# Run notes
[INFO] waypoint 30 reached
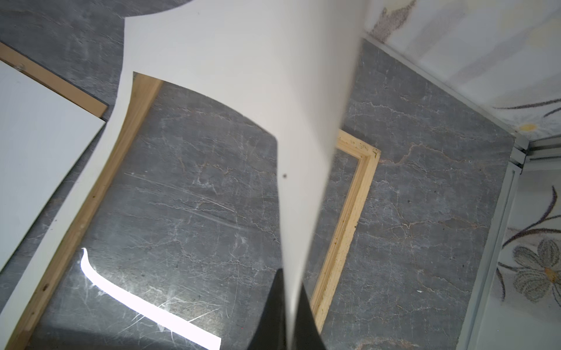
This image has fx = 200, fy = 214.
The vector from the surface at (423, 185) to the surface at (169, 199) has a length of 0.38 metres.
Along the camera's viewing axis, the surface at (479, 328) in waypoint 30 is 0.35 metres out.
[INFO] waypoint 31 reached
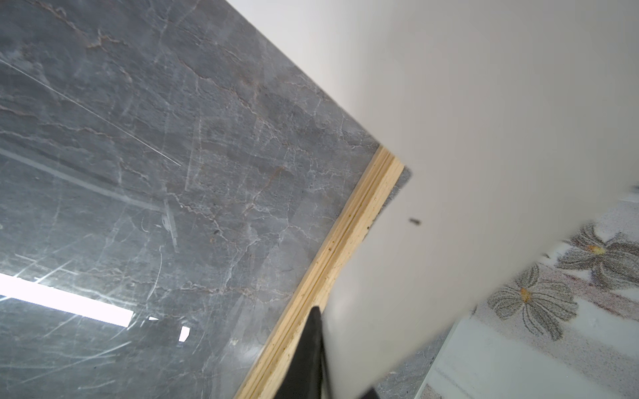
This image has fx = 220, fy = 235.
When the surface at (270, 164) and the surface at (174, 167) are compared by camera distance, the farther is the surface at (270, 164).
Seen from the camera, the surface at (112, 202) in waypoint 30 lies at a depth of 0.25 metres.
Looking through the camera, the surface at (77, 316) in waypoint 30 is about 0.23 metres away.
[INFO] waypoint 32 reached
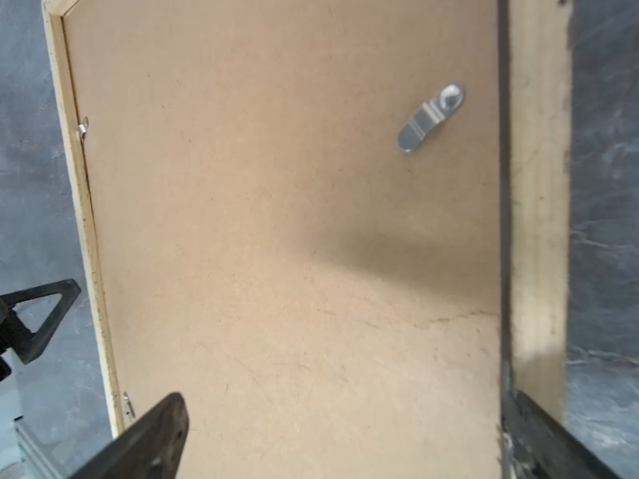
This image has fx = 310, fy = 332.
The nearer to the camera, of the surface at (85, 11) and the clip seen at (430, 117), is the clip seen at (430, 117).
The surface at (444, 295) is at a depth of 0.12 metres.
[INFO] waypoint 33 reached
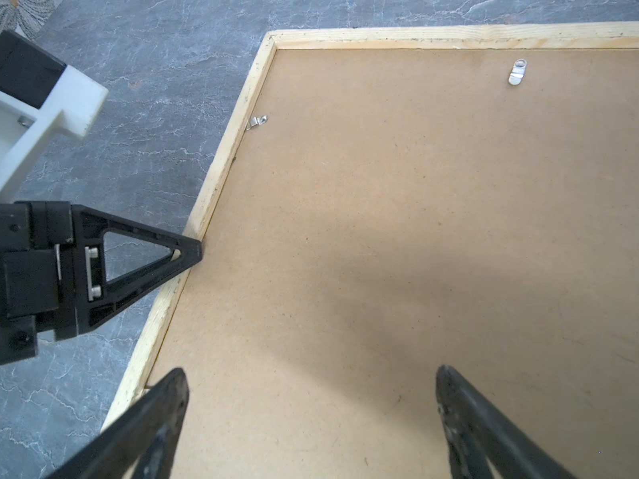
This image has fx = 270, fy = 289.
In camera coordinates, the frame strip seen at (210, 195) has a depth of 0.22 metres.
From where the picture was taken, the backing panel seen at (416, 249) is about 0.18 metres away.
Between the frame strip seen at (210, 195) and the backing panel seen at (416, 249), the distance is 0.17 metres.
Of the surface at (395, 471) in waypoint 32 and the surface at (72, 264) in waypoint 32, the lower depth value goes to the surface at (395, 471) in waypoint 32.
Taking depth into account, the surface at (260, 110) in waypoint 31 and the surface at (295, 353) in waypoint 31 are 0.13 metres apart.
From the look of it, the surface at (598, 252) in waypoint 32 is 0.09 metres from the camera.
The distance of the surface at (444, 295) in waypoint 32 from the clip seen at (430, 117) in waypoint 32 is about 0.06 metres.
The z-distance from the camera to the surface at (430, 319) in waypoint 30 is 0.31 metres.
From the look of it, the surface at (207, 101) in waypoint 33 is 0.28 metres from the camera.
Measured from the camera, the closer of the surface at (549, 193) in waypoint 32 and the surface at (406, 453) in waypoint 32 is the surface at (549, 193) in waypoint 32.
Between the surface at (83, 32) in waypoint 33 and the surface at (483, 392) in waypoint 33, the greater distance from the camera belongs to the surface at (83, 32) in waypoint 33.
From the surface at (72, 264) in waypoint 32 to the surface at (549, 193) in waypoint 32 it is 0.43 metres.
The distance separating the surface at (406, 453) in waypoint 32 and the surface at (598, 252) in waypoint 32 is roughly 0.11 metres.
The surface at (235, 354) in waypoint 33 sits 0.19 metres from the camera.
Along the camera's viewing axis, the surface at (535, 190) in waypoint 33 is 0.17 metres out.
